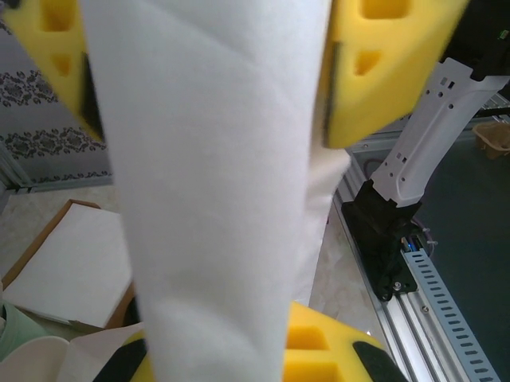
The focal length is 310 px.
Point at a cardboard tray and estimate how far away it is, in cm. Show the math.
Pixel: (72, 267)
Edges: (55, 321), (95, 204)
Size in the image = sqrt((95 - 55)^2 + (321 - 204)^2) = 124 px
True size: about 22.2 cm
Depth = focal length * true size / size in the image = 310 * 22.2 / 124 = 55.5 cm
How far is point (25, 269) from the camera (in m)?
0.520
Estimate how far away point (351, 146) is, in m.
0.765
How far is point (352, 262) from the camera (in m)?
0.554
